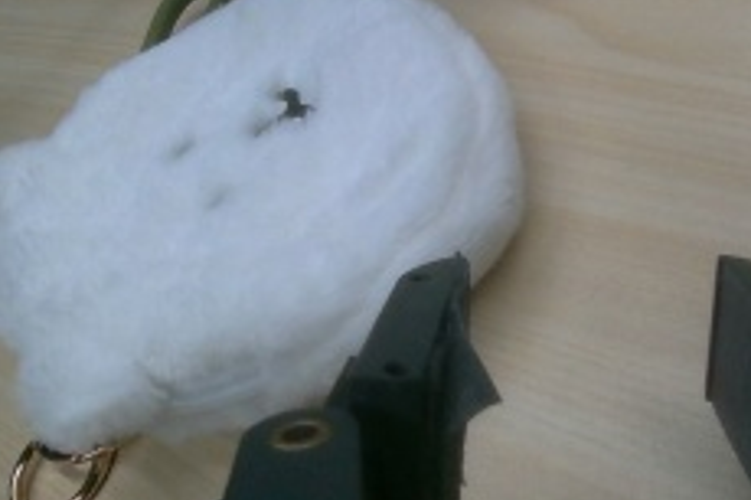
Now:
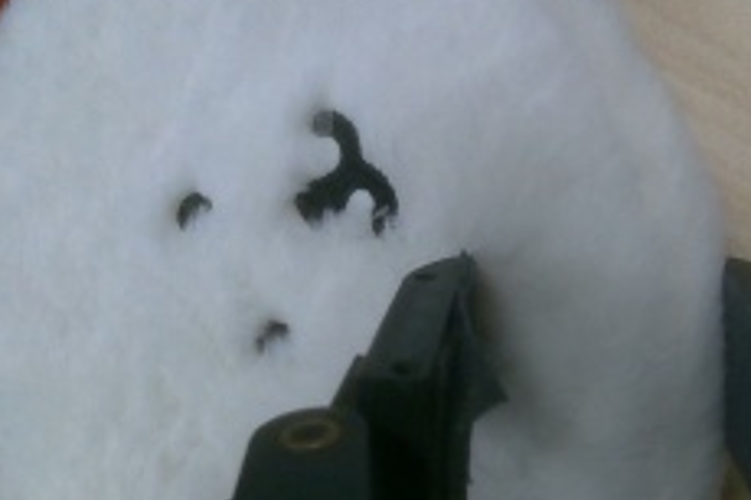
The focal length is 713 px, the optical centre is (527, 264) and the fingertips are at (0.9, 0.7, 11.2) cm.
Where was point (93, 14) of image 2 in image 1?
[152, 69]
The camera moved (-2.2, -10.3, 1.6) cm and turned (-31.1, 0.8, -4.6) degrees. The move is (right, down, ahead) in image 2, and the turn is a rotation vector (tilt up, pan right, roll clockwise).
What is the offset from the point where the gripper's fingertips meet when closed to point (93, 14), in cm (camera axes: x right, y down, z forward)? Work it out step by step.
Same point in image 1: (152, 69)
Lens distortion: small
Corrected for the turn = (152, 69) rotated by (31.1, -0.8, 4.6) degrees = (21, -542)
Parallax in y = -542 − 14 = -556 px
Pixels from centre = -542 − 264 = -806 px
Depth = (focal length × move down − pixels from centre × move ahead) ÷ parallax = (713 × (-10.3) − (-806) × 1.6) ÷ (-556) = (-7343.9 − (-1289.6)) ÷ (-556) = -6054.3 ÷ (-556) = 10.9 cm
Right of the camera = (x − centre x) × depth ÷ focal length = (93 − 527) × 10.9 ÷ 713 = -6.6 cm
Down from the camera = (y − centre y) × depth ÷ focal length = (14 − 264) × 10.9 ÷ 713 = -3.8 cm
From the fingertips = (right, down, depth) − fingertips = (-6.6, -3.8, 10.9) − (0.9, 0.7, 11.2) = (-7.5, -4.5, -0.3) cm
Between the fingers? no
